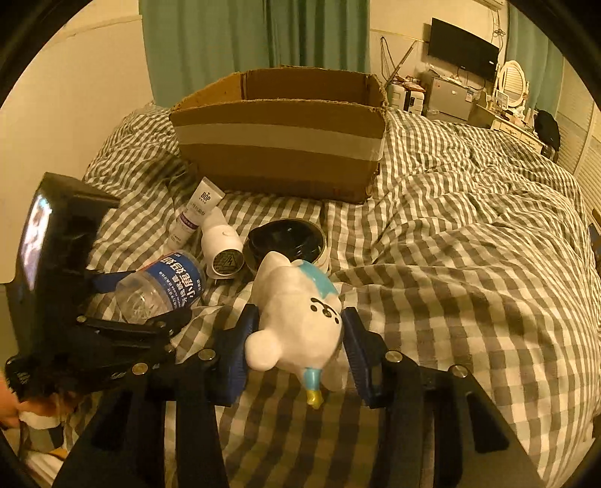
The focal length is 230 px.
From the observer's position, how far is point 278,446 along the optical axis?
8.5 centimetres

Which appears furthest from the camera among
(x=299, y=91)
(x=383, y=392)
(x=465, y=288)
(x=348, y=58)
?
(x=348, y=58)

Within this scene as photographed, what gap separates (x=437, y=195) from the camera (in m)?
0.296

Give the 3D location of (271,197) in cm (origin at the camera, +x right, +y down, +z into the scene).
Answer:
(-4.0, -7.5, 31.4)

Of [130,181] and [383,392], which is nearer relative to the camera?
[383,392]

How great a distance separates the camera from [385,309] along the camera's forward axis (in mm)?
140

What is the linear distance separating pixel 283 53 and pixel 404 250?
2371mm

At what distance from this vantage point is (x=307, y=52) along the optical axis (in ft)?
5.085

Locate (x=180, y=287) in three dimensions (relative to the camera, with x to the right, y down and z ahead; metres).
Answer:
(-0.113, 0.034, 0.197)

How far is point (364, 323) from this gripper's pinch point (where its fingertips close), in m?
0.040

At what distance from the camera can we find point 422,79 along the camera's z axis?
1394mm

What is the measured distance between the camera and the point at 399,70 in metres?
1.488

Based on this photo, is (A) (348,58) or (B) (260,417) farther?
(A) (348,58)

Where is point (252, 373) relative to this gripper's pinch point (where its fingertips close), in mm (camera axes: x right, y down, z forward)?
(-32, 40, 0)

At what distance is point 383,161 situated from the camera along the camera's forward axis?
0.359 m

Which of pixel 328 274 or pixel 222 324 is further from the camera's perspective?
pixel 328 274

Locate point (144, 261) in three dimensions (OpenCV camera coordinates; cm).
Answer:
(-18.4, 1.1, 23.0)

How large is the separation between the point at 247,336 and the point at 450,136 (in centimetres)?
61.0

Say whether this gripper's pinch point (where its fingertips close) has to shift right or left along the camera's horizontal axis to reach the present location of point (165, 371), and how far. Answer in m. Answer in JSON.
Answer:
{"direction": "left", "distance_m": 0.050}

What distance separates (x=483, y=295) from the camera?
3.93 inches

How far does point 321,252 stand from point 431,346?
127 mm

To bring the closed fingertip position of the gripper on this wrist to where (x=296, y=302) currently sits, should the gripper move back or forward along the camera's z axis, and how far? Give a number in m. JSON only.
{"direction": "back", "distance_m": 0.031}

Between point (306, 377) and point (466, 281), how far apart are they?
11.1 cm

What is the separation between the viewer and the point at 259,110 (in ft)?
0.704

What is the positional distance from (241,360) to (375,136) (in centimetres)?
24.1

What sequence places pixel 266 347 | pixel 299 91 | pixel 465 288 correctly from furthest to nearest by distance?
pixel 299 91 → pixel 465 288 → pixel 266 347

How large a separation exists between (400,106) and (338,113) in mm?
1755
